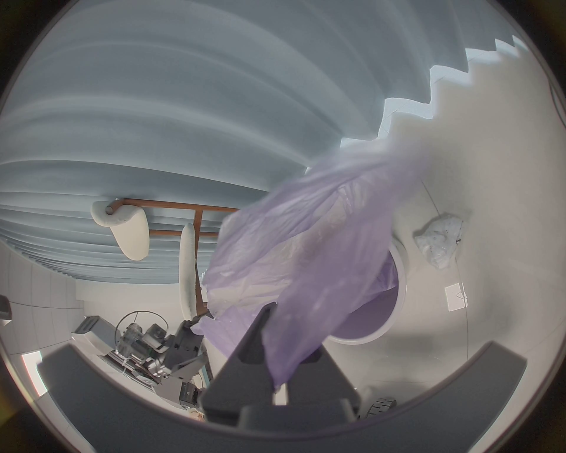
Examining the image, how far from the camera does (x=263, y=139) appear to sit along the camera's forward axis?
323 millimetres

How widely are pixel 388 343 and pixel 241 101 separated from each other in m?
0.737

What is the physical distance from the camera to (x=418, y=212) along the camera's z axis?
12.19 inches

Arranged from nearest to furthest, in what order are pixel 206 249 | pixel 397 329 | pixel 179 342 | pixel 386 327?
pixel 386 327
pixel 179 342
pixel 397 329
pixel 206 249

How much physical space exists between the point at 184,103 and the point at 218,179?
0.250 metres

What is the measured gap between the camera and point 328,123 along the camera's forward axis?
1.285 ft

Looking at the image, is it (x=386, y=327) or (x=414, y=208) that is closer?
(x=386, y=327)

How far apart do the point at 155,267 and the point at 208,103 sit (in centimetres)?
172.0

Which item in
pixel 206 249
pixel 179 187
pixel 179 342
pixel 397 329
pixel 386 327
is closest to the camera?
pixel 386 327

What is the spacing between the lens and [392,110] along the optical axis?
0.338 meters

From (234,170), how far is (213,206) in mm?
195

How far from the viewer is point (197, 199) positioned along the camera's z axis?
1.718ft

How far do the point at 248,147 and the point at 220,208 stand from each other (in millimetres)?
274

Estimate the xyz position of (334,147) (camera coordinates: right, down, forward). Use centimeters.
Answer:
(17.7, -27.0, 45.4)

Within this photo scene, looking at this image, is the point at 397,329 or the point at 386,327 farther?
the point at 397,329

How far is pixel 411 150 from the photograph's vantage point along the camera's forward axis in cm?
31.1

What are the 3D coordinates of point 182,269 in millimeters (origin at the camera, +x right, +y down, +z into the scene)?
(-300, 125, 408)

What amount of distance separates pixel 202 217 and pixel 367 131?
0.776 m

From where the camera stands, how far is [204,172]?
0.410m

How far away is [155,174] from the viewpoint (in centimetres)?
42.7

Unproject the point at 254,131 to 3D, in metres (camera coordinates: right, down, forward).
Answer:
(-0.059, -0.217, 0.305)

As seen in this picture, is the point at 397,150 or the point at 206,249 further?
the point at 206,249

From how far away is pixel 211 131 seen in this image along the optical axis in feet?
1.189
